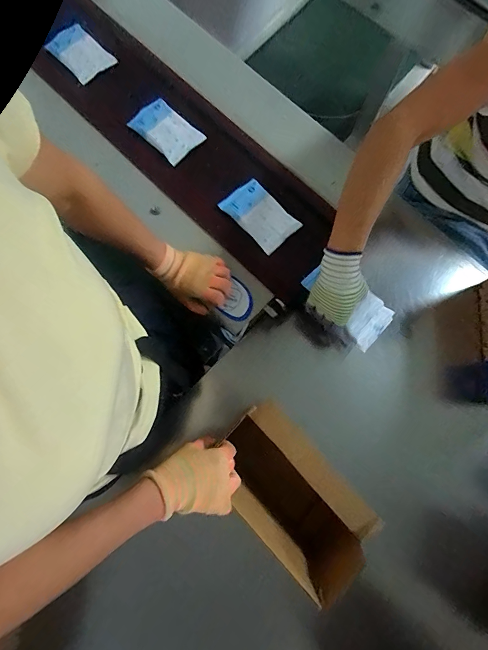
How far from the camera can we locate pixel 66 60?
713 millimetres

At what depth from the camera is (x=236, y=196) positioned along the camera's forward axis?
66.5cm

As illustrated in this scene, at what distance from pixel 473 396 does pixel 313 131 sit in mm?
598

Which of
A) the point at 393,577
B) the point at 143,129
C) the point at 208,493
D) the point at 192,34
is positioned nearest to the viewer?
the point at 208,493

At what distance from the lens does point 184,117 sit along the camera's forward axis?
2.306ft

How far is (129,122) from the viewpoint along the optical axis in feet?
2.28

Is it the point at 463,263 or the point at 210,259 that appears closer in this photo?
the point at 210,259

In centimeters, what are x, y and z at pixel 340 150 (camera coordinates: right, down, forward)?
(18.1, -32.8, 68.3)

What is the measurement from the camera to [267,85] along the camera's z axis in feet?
2.40

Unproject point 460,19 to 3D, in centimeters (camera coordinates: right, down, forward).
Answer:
(47.9, -67.6, 80.6)

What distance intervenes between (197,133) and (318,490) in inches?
25.79

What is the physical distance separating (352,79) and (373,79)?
0.08 metres

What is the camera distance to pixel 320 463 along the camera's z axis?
533 millimetres

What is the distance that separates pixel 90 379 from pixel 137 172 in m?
0.54

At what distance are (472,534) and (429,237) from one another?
0.61 m

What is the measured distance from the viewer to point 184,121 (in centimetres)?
69.6

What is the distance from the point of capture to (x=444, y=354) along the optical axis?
742 millimetres

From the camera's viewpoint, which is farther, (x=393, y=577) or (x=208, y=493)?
(x=393, y=577)

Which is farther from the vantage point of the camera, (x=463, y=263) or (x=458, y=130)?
(x=463, y=263)

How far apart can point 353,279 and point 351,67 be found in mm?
975

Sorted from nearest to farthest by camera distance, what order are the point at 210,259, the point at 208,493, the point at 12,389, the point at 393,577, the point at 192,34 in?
the point at 12,389, the point at 208,493, the point at 210,259, the point at 192,34, the point at 393,577

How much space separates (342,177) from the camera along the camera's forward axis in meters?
0.67

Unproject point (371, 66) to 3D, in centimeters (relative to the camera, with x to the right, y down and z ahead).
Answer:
(38.5, -78.4, 110.2)
